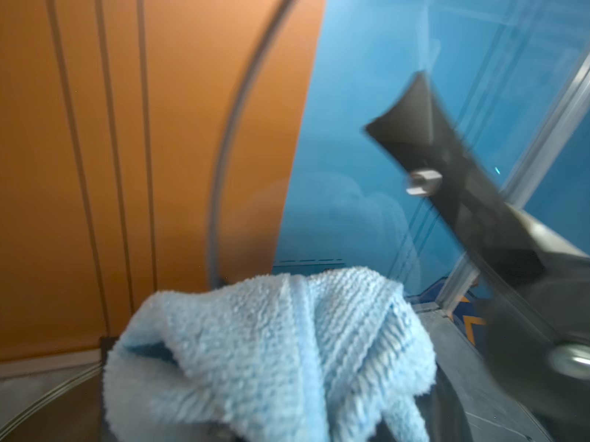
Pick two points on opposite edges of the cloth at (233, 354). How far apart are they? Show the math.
Real size ≈ 9.6 cm
Endpoints: (108, 354), (436, 354)
Size in pixels = 436 - 108 = 328 px
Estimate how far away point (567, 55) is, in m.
0.513
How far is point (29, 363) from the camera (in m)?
0.386
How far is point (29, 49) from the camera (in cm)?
24.9
